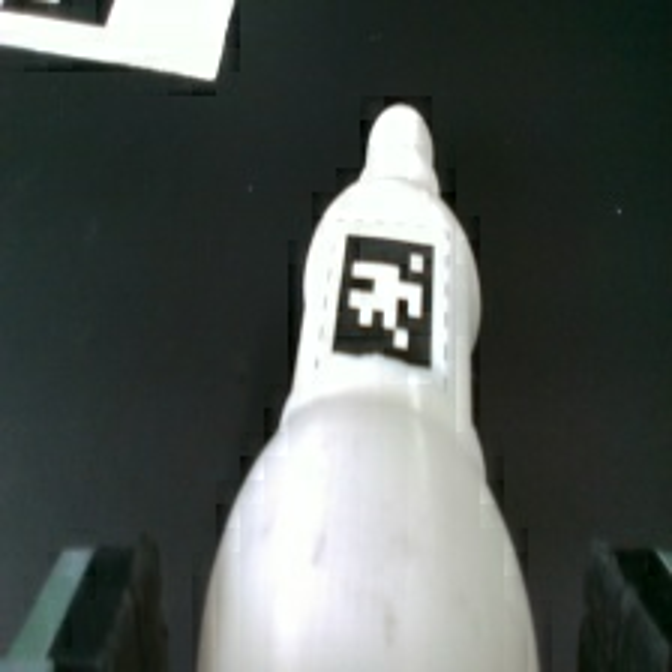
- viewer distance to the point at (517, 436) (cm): 14
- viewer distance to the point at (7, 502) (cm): 13
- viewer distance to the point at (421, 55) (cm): 19
